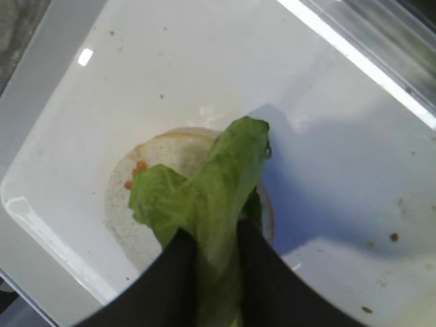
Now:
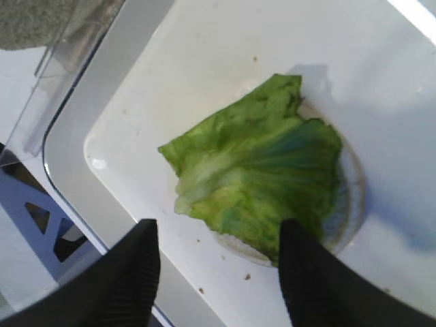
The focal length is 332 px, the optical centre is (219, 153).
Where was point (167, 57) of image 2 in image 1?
[80, 97]
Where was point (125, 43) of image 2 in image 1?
[34, 86]
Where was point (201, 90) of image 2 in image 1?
[115, 128]
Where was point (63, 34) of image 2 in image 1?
out of view
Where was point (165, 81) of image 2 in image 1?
[80, 120]
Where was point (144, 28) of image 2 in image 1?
[53, 70]
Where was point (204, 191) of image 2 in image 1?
moved
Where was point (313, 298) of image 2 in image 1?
on the gripper
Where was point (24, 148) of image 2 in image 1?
out of view
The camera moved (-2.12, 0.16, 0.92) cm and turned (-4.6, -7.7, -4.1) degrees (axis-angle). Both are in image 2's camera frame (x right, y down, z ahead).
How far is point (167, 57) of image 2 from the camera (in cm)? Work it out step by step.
In image 1: (80, 97)
Lens distortion: small
Corrected for the turn = (80, 97) rotated by (4.6, 7.7, 4.1) degrees = (133, 64)
Parallax in x = 133 - 167 = -34 px
Pixels from centre = 133 - 219 = -86 px
Depth = (focal length * move right - pixels from centre * move ahead) / parallax = (332 * (-2.12) - (-86) * 0.92) / (-34) = (-703.84 - (-79.12)) / (-34) = -624.72 / (-34) = 18.4 cm
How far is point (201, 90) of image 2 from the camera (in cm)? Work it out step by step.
In image 1: (115, 128)
Lens distortion: small
Corrected for the turn = (115, 128) rotated by (4.6, 7.7, 4.1) degrees = (164, 97)
Parallax in x = 164 - 201 = -37 px
Pixels from centre = 164 - 219 = -55 px
Depth = (focal length * move right - pixels from centre * move ahead) / parallax = (332 * (-2.12) - (-55) * 0.92) / (-37) = (-703.84 - (-50.6)) / (-37) = -653.24 / (-37) = 17.7 cm
